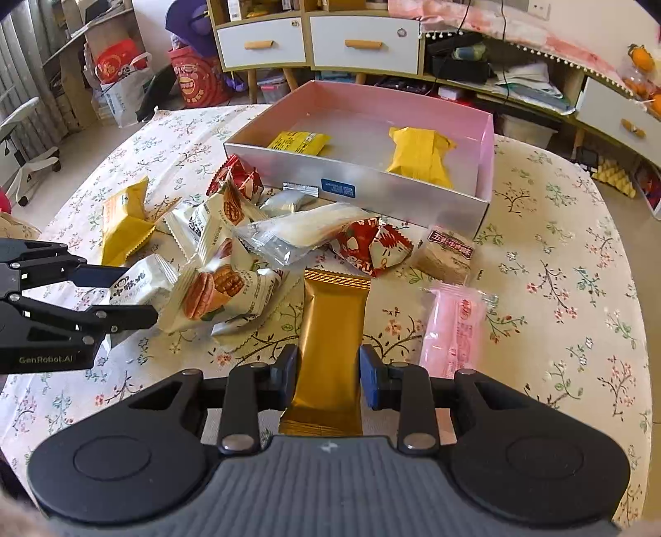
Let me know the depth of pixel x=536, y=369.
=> 174 mm
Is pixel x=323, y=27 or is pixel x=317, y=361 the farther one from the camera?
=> Pixel x=323, y=27
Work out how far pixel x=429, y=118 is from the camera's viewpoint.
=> 342 mm
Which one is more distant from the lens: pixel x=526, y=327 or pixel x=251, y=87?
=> Pixel x=251, y=87
